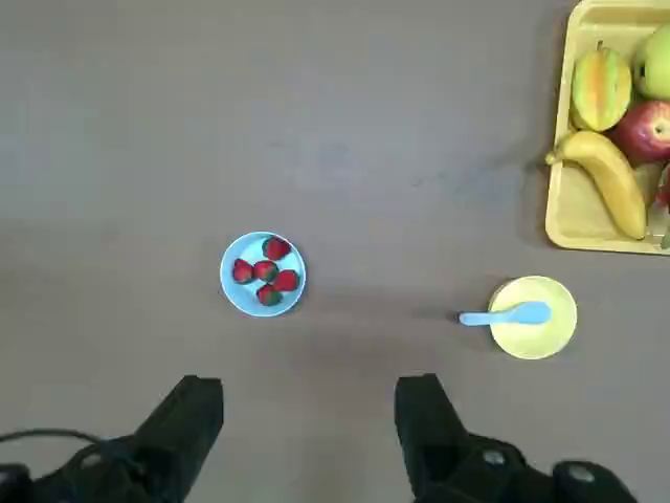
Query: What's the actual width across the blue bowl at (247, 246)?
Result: 118mm
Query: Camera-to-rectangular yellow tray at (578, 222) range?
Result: 585mm
